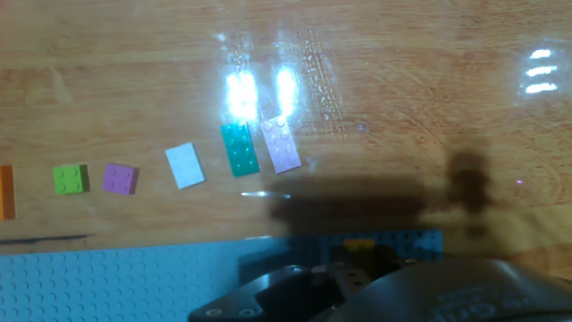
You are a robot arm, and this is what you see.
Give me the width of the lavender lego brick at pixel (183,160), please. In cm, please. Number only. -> 1.6
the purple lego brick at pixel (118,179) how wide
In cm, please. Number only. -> 1.8
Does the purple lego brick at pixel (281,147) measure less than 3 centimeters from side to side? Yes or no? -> yes
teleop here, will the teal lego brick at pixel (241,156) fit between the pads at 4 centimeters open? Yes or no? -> yes
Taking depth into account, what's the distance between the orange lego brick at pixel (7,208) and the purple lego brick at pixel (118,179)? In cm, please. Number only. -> 7.1
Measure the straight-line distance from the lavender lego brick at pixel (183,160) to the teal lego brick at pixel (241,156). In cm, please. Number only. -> 3.4
